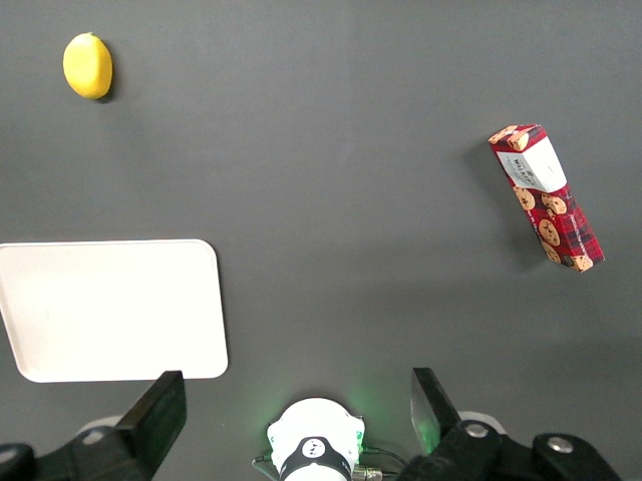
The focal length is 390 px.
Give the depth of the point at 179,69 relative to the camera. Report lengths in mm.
Close to 508 millimetres.
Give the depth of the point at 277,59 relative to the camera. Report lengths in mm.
Close to 505 millimetres.
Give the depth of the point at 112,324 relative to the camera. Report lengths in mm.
Close to 626 millimetres.
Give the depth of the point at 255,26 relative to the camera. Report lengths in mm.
Close to 494 millimetres.
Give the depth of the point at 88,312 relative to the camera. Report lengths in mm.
Close to 620 millimetres.
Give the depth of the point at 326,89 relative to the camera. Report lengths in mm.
Close to 517 millimetres.
